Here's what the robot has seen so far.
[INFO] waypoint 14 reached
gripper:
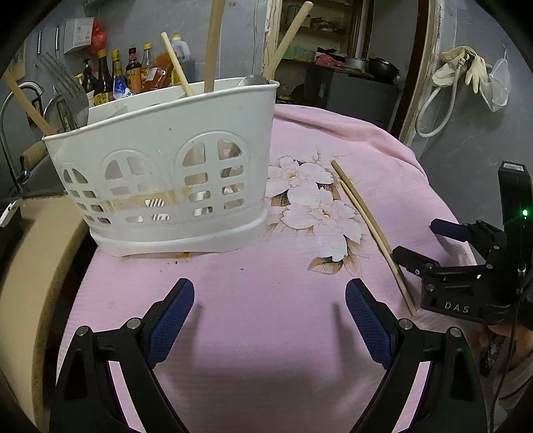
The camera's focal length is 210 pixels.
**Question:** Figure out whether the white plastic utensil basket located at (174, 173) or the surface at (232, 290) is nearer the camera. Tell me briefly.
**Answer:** the white plastic utensil basket located at (174, 173)

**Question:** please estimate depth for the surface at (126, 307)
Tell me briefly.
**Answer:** Roughly 4.8 inches from the viewpoint.

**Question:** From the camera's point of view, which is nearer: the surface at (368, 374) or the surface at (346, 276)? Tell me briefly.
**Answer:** It's the surface at (368, 374).

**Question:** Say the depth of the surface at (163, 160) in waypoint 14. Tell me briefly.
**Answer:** The depth is 3.9 inches.

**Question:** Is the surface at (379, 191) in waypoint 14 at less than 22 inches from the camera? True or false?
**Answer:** True.

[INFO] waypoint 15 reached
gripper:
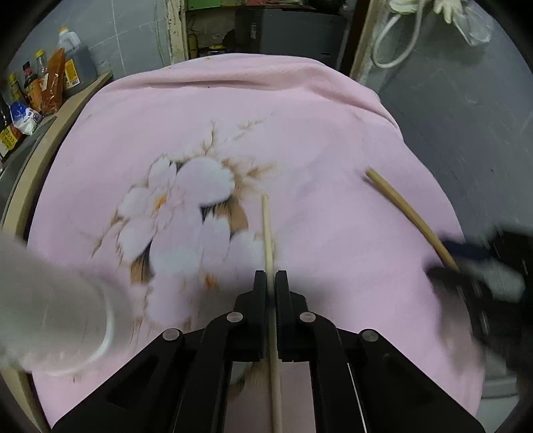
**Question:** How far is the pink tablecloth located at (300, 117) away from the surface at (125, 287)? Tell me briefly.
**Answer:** My estimate is 8.9 inches.

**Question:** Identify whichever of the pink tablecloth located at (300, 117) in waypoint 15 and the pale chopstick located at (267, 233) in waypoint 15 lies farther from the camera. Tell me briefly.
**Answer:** That's the pink tablecloth.

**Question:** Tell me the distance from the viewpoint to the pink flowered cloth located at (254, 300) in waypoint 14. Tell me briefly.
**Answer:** It's about 5.5 inches away.

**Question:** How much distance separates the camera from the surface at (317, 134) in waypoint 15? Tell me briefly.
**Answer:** About 7.4 inches.

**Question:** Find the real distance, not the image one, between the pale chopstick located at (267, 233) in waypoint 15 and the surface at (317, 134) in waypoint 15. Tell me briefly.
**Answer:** Just about 4.7 inches.

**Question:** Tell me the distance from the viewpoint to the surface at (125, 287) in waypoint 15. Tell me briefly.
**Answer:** 4.2 inches.

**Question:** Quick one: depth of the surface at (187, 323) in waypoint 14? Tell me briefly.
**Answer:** It's about 4.9 inches away.

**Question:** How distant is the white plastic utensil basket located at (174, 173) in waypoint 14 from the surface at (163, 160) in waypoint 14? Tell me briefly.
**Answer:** Around 0.4 inches.

